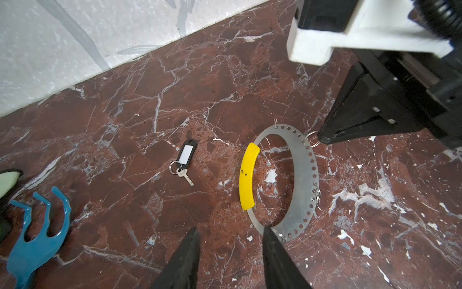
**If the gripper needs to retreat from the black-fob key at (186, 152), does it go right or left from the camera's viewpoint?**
right

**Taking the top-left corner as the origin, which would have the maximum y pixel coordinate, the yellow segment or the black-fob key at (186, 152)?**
the yellow segment

